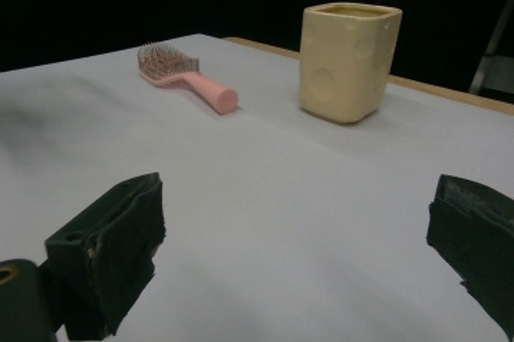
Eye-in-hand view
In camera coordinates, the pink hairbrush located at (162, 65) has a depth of 449 millimetres.
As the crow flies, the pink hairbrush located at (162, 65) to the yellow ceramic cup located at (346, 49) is 274 millimetres.
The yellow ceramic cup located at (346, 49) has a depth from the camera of 295 millimetres.
